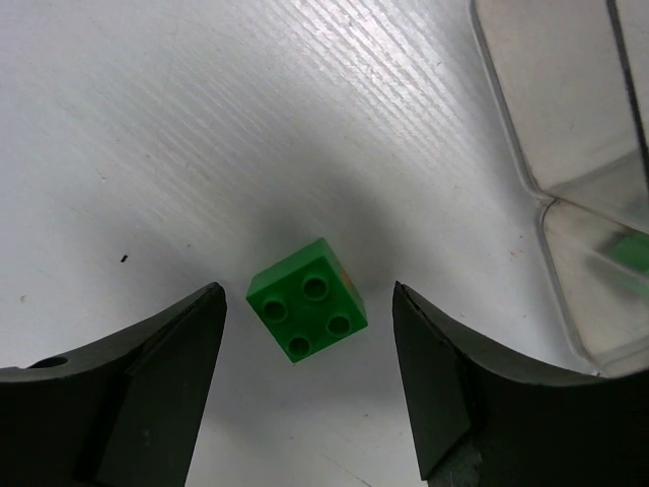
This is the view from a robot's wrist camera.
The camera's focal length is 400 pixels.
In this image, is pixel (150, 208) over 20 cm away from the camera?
No.
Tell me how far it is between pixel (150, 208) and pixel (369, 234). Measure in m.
~0.081 m.
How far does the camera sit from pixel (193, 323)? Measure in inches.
~4.4 in.
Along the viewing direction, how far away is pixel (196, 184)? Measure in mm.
~142 mm.
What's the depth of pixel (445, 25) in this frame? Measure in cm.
~12.6 cm.
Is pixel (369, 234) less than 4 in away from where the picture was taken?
No.
